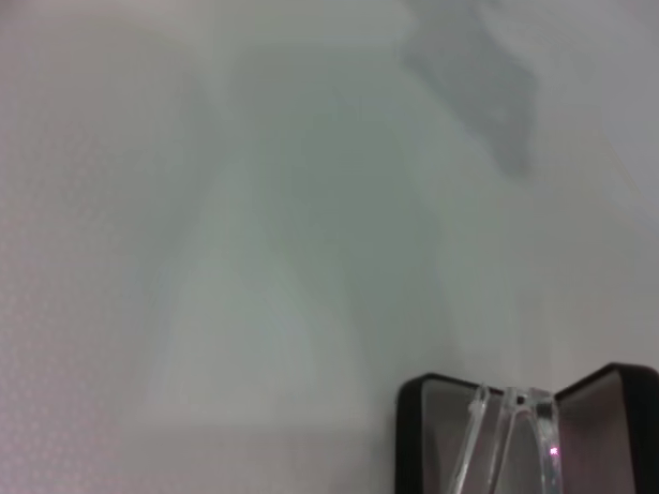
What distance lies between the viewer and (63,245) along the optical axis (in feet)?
0.70

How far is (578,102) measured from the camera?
41.1 centimetres

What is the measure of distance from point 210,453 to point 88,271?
0.239ft

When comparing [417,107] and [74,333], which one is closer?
[74,333]

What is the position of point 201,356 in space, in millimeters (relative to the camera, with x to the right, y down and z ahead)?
(-45, 38, 227)

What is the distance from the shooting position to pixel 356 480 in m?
0.24

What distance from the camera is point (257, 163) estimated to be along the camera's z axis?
265 mm

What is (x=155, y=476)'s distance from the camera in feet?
0.68

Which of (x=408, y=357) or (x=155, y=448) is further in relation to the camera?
(x=408, y=357)

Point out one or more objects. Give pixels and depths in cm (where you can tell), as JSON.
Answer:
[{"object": "case", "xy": [409, 437], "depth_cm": 25.2}, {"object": "clear glasses", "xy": [507, 421]}]

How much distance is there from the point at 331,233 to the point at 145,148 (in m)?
0.08

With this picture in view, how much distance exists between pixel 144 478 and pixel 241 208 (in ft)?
0.34

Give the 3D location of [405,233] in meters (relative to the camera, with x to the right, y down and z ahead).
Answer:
(0.035, -0.006, 0.297)

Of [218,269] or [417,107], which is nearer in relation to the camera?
[218,269]

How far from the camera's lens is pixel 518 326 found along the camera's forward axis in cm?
31.7

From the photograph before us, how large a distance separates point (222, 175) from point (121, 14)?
72 millimetres

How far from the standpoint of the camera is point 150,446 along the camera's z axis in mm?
209

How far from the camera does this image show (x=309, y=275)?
0.857 feet
